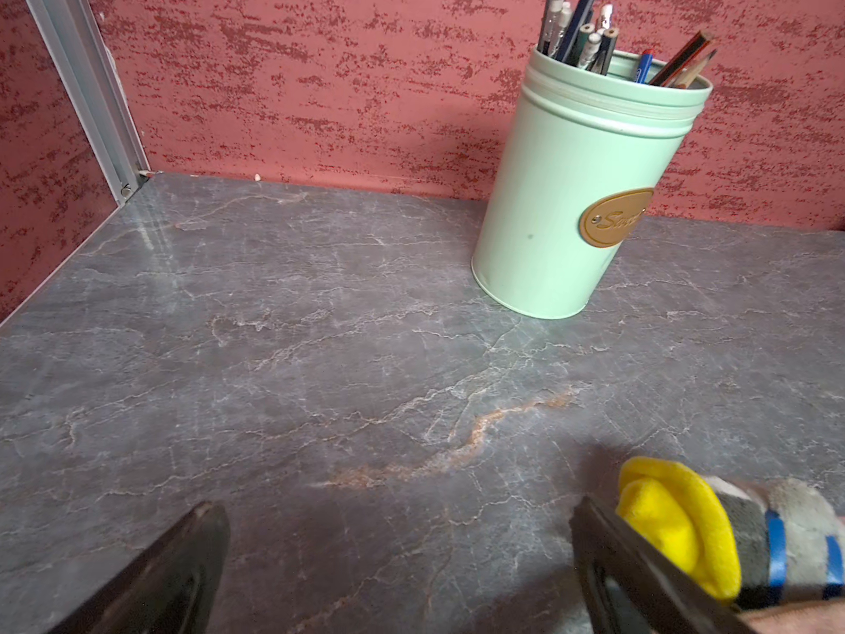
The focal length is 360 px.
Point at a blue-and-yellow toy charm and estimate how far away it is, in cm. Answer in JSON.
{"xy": [718, 542], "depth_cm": 14.1}
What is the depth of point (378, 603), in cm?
15.5
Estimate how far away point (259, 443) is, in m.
0.197
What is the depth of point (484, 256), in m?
0.297
